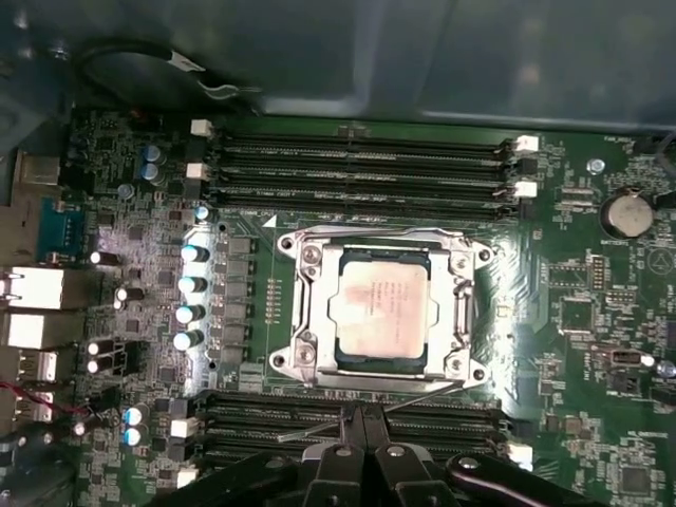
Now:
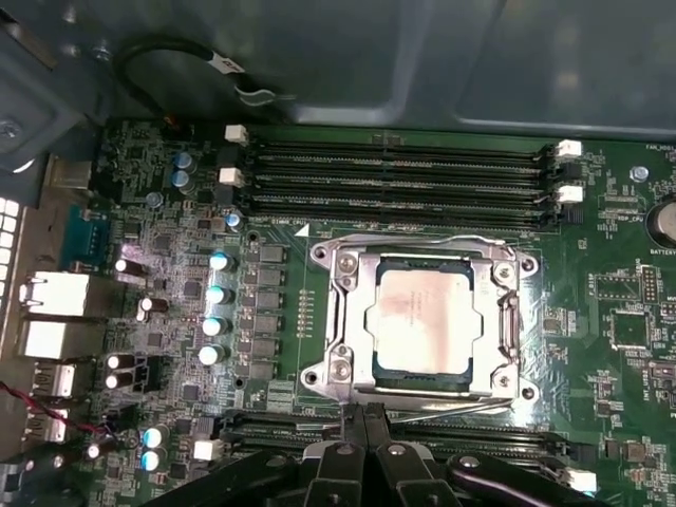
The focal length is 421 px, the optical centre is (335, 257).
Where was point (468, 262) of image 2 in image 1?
[427, 253]
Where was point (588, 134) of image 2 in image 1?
[550, 126]
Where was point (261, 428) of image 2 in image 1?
[233, 406]
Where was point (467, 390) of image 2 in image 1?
[422, 372]
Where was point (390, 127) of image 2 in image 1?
[355, 118]
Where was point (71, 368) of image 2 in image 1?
[53, 354]
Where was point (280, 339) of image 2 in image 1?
[250, 325]
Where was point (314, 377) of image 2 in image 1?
[281, 360]
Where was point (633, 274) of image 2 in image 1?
[583, 263]
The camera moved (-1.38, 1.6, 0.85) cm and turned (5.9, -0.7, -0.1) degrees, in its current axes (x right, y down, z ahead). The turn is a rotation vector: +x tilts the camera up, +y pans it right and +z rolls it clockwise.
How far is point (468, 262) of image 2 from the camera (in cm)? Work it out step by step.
Match in image 1: (427, 253)
Lens distortion: small
Without the rotation = (427, 253) rotated by (-5.9, 0.7, 0.1) degrees = (433, 297)
Shift in x = 433 − 468 = -35 px
Pixels from centre = 433 − 335 = 98 px
Depth = (focal length × move right − pixels from centre × move ahead) ÷ shift = (421 × (-1.38) − 98 × 0.85) ÷ (-35) = (-580.98 − 83.3) ÷ (-35) = -664.28 ÷ (-35) = 19.0 cm
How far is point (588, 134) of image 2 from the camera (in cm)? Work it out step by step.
Match in image 1: (550, 126)
Lens distortion: small
Without the rotation = (550, 126) rotated by (-5.9, 0.7, 0.1) degrees = (551, 172)
Shift in y = 172 − 134 = 38 px
Pixels from centre = 172 − 257 = -85 px
Depth = (focal length × move down − pixels from centre × move ahead) ÷ shift = (421 × 1.6 − (-85) × 0.85) ÷ 38 = (673.6 − (-72.25)) ÷ 38 = 745.85 ÷ 38 = 19.6 cm
